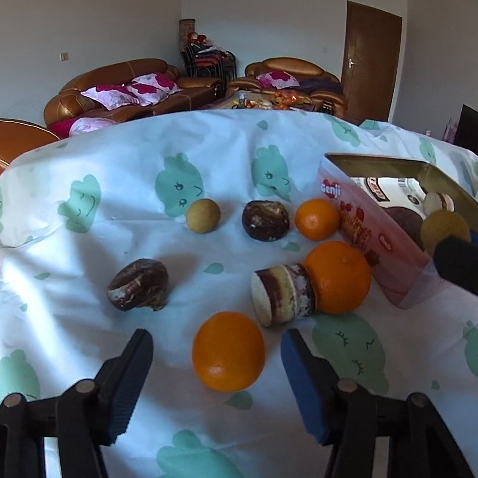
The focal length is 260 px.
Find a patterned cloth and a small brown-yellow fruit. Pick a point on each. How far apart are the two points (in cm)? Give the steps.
Patterned cloth: pixel (203, 459), depth ~ 9.7 cm
Small brown-yellow fruit: pixel (203, 217), depth ~ 20.0 cm
Difference in the image plane ~ 12.7 cm
Depth difference = 20.0 - 9.7 = 10.3 cm
Straight-line distance = sqrt(difference in the image plane**2 + depth difference**2) = sqrt(12.7**2 + 10.3**2) = 16.4 cm
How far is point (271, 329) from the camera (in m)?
0.15
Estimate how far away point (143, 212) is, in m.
0.22
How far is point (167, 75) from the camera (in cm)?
273.8
